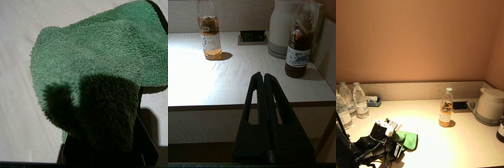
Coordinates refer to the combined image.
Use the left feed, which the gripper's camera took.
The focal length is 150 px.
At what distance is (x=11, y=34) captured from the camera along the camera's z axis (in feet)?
0.679

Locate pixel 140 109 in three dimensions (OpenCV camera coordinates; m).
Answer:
(0.060, 0.027, 0.159)

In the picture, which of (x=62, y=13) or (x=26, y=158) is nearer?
(x=26, y=158)

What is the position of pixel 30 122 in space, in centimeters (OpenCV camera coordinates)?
(-6.1, 4.4, 17.5)

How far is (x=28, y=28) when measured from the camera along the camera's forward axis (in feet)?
0.672

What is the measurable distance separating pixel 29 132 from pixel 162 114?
14.6 cm

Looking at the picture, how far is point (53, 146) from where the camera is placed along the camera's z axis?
0.165m

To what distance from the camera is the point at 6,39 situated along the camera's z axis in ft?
0.678

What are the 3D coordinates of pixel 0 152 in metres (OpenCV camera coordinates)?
(-0.096, 0.079, 0.173)

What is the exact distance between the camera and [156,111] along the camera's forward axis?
156 millimetres

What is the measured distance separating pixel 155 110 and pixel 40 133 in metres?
0.128

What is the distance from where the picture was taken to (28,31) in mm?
203

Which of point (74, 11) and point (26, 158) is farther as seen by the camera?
point (74, 11)

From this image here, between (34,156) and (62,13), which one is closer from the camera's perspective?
(34,156)

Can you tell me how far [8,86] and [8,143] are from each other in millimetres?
68

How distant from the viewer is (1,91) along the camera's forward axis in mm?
190

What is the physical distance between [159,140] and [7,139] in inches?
6.58

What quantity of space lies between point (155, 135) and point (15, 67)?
0.182m

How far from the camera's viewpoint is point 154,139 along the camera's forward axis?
0.494 feet

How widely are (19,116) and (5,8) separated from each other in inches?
6.18

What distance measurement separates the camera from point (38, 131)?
6.73 inches
